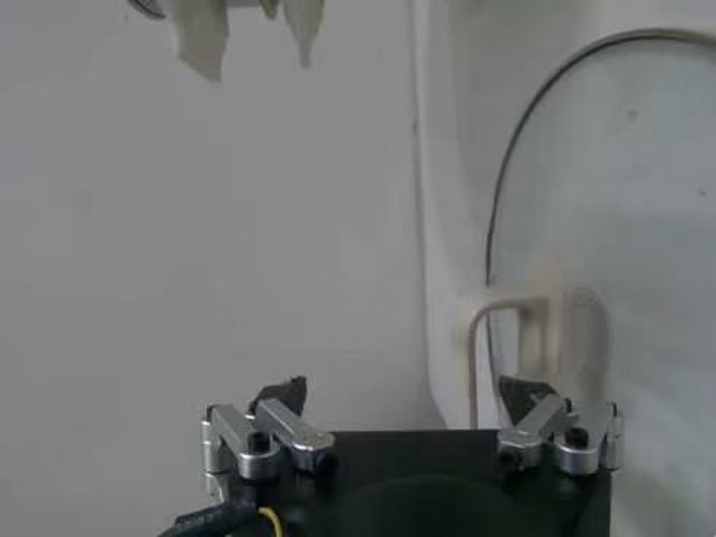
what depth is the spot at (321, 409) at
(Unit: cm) The scene depth at the spot at (321, 409) is 61.6 cm.
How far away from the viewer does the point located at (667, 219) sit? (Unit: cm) Judging by eye, the point located at (667, 219) is 17.2 cm from the camera.
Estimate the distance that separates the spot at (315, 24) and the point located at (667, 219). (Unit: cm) As the crow flies, the spot at (315, 24) to the point located at (667, 219) is 19.4 cm.
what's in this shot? A black gripper with silver linkages at the bottom, facing pale surfaces, with a large rounded dark-edged outline and a beige bent bar on the right.
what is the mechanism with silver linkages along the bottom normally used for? grasping and holding objects
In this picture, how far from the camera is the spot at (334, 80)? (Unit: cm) The distance from the camera to the spot at (334, 80) is 57.0 cm.
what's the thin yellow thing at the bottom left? a wire or cable
